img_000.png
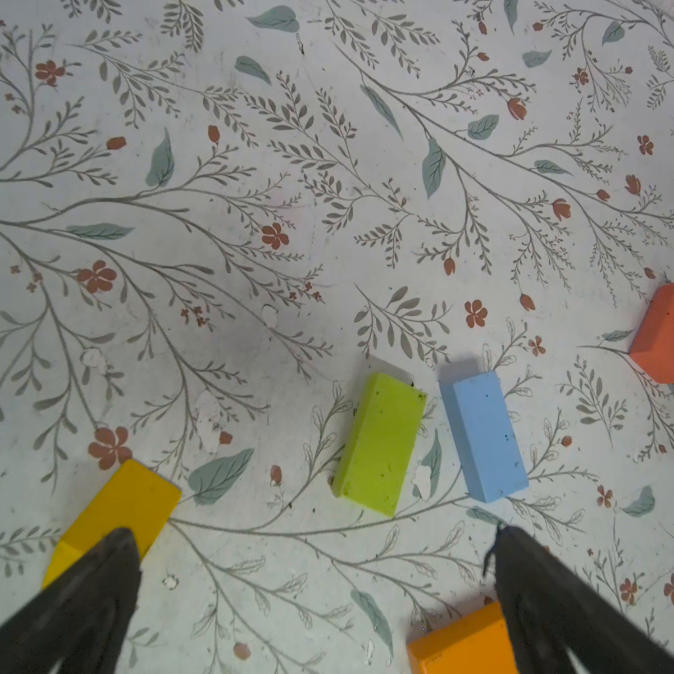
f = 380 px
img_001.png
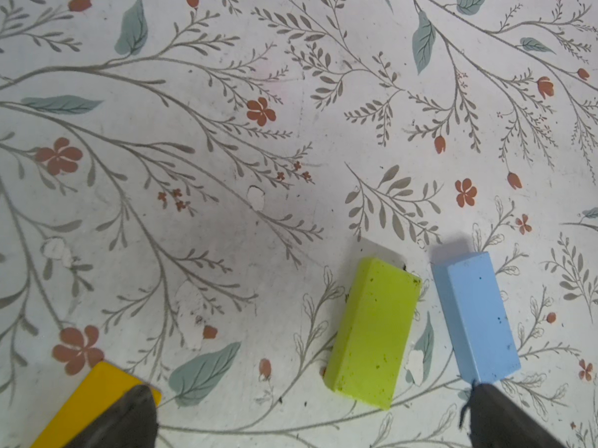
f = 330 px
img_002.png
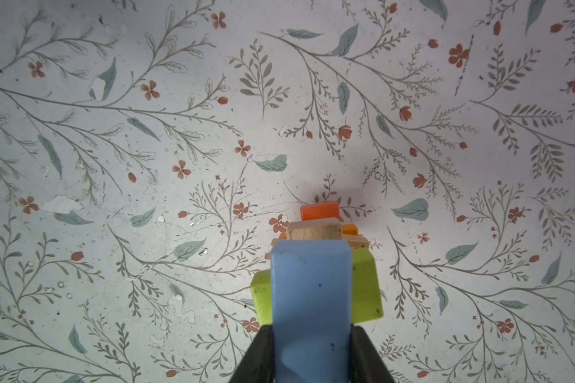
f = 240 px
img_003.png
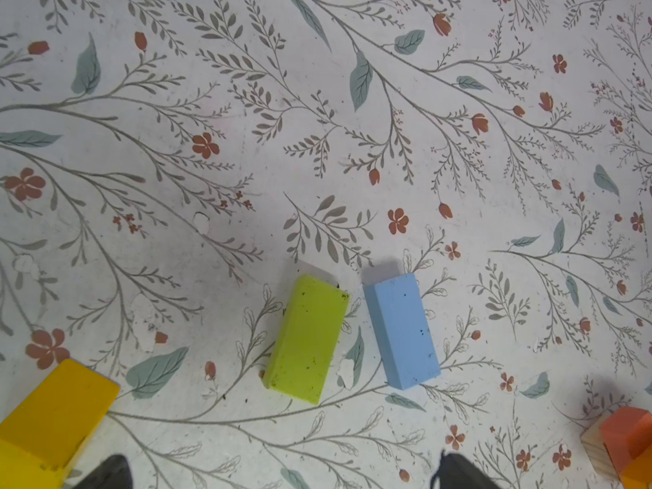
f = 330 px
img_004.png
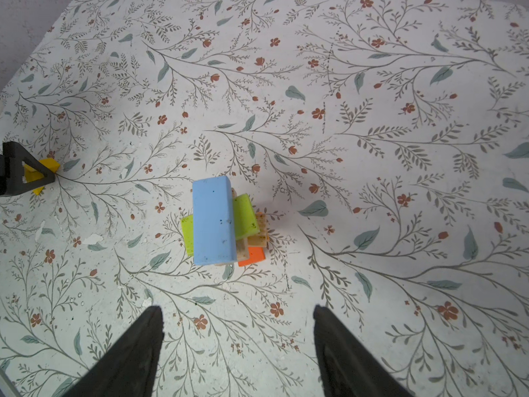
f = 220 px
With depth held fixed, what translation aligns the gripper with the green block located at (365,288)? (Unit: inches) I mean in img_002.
right 1.0 inches, then up 0.2 inches
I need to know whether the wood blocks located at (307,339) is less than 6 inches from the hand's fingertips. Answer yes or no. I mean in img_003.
yes
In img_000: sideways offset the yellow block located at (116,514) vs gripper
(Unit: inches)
left 3.2 inches
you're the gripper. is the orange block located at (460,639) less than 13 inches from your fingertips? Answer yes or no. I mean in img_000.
yes
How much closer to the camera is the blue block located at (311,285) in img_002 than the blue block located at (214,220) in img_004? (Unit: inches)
3.1 inches
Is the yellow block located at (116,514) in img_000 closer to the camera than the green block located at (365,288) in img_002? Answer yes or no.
no
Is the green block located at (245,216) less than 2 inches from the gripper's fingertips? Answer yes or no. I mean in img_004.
no
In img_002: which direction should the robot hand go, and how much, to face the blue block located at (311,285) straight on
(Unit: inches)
right 0.0 inches, then up 1.0 inches
